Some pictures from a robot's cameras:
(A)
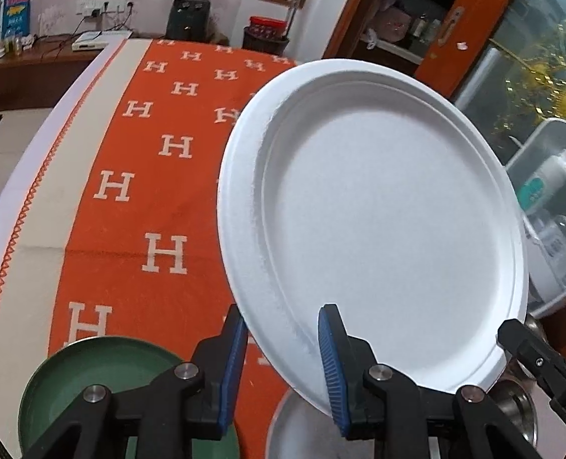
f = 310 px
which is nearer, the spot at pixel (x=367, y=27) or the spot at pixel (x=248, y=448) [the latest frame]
the spot at pixel (x=248, y=448)
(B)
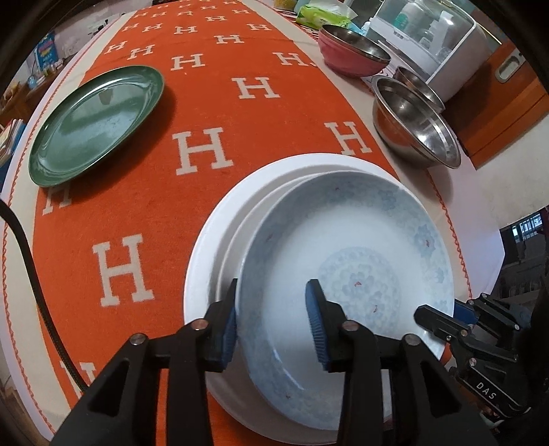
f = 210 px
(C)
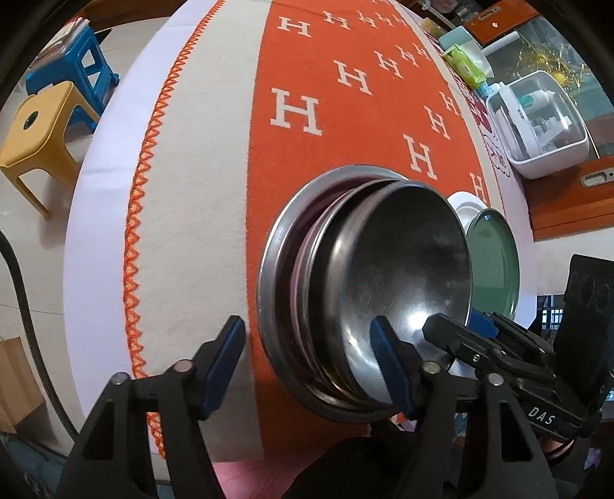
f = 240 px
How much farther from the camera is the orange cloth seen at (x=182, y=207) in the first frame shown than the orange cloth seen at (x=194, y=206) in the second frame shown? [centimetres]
18.0 cm
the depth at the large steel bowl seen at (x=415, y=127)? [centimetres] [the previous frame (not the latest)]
approximately 24.1 cm
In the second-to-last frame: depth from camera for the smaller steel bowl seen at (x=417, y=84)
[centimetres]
approximately 26.1 cm
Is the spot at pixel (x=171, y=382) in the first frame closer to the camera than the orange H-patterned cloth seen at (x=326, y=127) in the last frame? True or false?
true
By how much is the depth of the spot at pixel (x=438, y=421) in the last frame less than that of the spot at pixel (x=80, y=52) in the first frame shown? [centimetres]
116.2 cm
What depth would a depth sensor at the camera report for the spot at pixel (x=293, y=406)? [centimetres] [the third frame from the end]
approximately 21.8 cm
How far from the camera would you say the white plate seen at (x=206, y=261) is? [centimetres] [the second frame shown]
approximately 12.0 cm
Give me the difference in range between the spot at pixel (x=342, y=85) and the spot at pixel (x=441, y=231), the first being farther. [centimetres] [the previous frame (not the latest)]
approximately 5.0 cm
